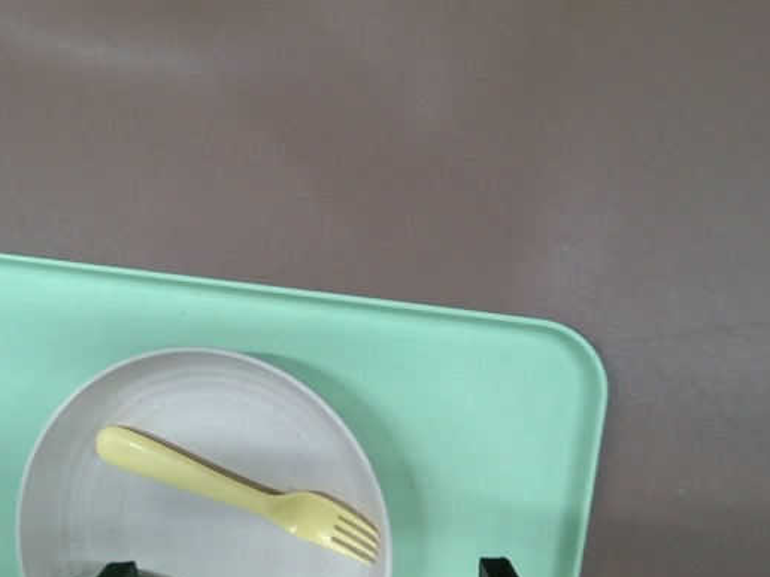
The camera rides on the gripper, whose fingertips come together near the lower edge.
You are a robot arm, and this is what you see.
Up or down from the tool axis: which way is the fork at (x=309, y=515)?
down
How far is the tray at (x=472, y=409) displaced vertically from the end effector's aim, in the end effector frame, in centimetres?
2.0 centimeters up
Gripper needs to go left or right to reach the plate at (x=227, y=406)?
left
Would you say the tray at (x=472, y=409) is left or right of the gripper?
right
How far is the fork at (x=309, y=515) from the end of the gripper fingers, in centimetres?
about 13.3 centimeters
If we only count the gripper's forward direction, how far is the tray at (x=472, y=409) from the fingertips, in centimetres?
about 13.0 centimeters
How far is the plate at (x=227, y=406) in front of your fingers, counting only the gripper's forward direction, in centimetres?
about 14.8 centimeters
